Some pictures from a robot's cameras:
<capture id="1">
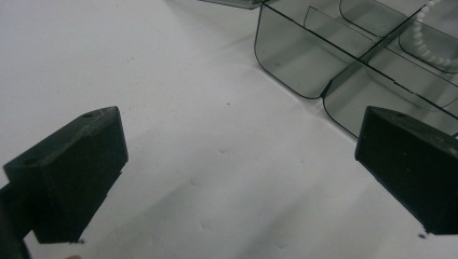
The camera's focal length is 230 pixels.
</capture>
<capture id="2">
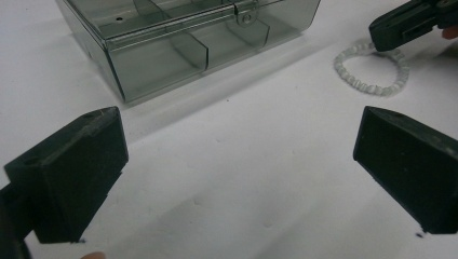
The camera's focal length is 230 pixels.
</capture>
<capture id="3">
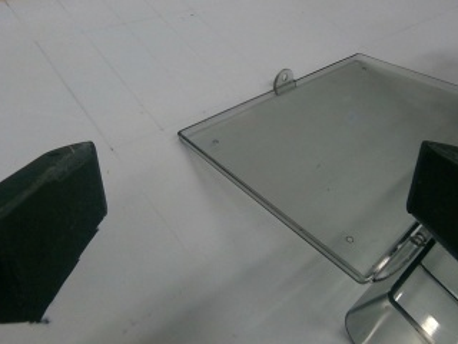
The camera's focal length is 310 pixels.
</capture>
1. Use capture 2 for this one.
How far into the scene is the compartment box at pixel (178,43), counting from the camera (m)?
0.141 m
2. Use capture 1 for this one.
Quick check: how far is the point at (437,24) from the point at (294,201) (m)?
0.260 m
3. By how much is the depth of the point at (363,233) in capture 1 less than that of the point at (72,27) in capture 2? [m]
0.062 m
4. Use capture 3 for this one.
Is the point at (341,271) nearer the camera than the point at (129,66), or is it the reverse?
The point at (341,271)
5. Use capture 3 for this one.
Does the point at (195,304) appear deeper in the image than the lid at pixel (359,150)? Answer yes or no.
No
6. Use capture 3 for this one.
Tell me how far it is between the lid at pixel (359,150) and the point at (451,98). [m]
0.132 m
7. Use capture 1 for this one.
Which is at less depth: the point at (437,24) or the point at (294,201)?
The point at (294,201)
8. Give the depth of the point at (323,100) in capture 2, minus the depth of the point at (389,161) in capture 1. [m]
0.107 m
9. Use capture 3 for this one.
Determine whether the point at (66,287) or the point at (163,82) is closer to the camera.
The point at (66,287)
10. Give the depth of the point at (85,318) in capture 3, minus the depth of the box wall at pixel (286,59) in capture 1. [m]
-0.033 m
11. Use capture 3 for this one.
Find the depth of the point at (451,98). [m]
0.261 m
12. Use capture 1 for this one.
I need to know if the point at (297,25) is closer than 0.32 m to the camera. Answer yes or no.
Yes
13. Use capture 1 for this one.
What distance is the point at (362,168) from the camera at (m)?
0.132 m
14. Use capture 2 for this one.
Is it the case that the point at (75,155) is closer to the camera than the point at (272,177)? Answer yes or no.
Yes
